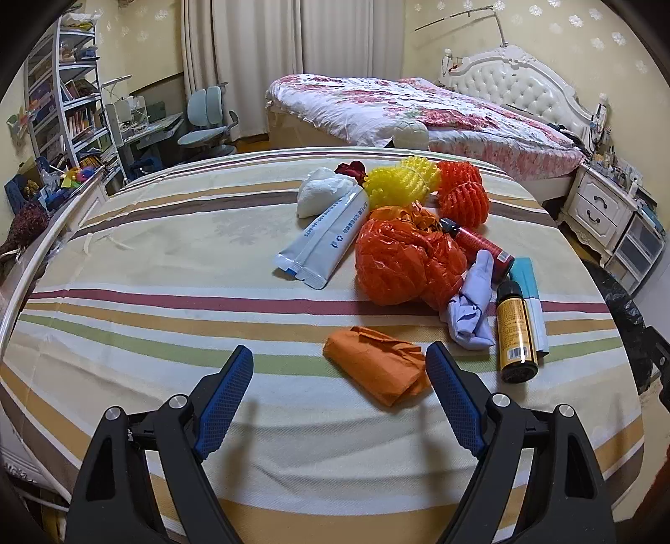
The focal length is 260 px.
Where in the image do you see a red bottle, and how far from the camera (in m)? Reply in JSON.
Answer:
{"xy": [482, 243], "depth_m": 0.176}

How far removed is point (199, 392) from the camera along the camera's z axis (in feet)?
0.246

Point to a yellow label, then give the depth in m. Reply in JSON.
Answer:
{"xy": [515, 335], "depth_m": 0.121}

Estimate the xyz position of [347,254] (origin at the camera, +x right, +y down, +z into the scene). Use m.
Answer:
(0.007, -0.020, 0.196)

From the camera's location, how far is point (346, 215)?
194 mm

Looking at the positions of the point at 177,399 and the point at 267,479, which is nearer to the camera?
the point at 177,399

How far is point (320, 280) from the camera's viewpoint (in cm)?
17.6

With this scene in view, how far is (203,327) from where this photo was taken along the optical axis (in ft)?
0.495

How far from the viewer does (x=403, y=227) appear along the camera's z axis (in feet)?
0.485

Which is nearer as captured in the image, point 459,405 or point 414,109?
point 459,405

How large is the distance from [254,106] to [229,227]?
8.920 feet

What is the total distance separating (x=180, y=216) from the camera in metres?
0.250

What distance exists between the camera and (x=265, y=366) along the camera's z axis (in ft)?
0.440

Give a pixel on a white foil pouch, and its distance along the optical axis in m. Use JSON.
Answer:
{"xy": [327, 239], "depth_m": 0.185}

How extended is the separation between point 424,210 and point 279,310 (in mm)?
124

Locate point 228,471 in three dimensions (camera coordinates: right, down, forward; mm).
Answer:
(-54, 93, 92)

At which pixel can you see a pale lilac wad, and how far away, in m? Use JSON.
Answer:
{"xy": [473, 310], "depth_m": 0.137}

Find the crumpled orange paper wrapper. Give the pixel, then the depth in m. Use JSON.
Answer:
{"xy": [377, 368], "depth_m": 0.119}

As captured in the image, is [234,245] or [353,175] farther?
[353,175]

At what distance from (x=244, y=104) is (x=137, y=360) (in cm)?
283.6

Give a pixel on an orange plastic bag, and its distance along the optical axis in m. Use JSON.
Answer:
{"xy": [402, 264], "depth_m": 0.138}

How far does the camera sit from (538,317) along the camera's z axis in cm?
13.8

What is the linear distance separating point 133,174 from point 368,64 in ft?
8.810
